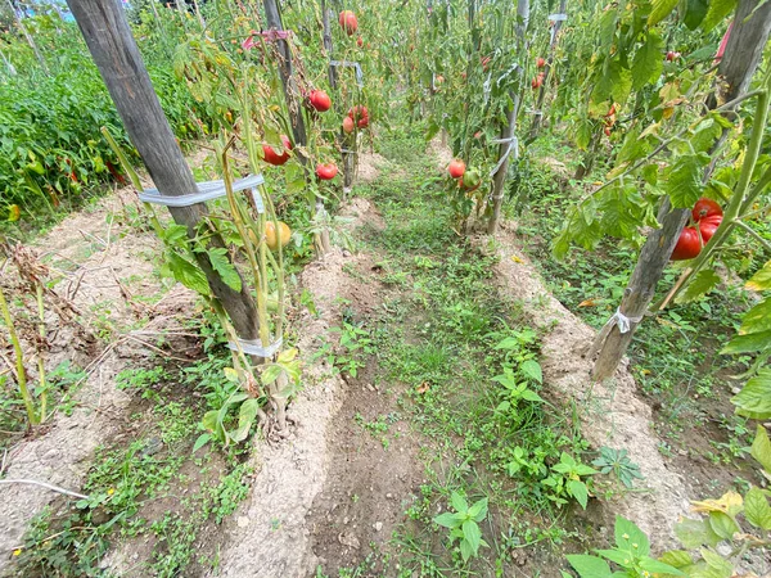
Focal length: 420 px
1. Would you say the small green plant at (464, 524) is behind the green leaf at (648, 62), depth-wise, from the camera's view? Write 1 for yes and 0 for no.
1
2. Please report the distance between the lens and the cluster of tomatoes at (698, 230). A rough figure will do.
~0.78 metres.
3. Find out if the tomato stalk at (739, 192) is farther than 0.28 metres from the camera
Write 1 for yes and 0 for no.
1
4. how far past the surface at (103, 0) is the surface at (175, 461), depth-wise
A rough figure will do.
~0.39 metres.
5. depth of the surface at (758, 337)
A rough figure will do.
~0.53 metres.
